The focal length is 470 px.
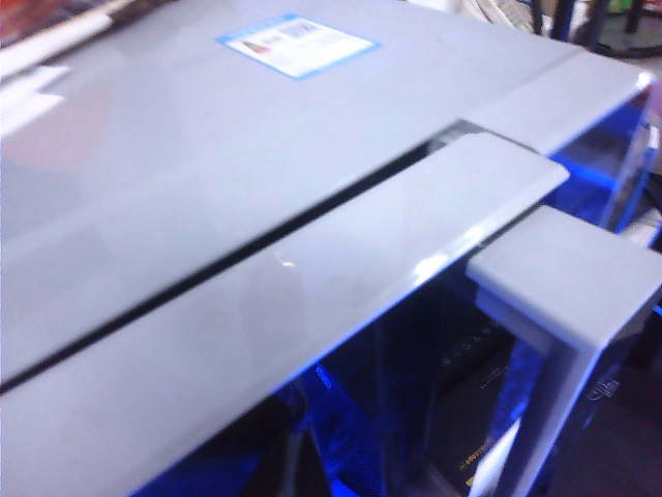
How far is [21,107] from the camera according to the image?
169 millimetres

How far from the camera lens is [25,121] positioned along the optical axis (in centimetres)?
16.0

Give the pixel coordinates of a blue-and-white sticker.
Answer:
(297, 44)

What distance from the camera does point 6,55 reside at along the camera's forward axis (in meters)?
0.194

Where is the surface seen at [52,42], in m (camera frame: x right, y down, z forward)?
(-0.120, -0.086, 0.196)

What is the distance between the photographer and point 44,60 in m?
0.198

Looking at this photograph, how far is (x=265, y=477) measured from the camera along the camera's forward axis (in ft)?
0.261

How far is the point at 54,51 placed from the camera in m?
0.198

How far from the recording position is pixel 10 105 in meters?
0.171

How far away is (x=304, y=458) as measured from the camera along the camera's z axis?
0.084 metres

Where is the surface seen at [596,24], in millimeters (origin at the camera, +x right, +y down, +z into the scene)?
(228, -200, 418)
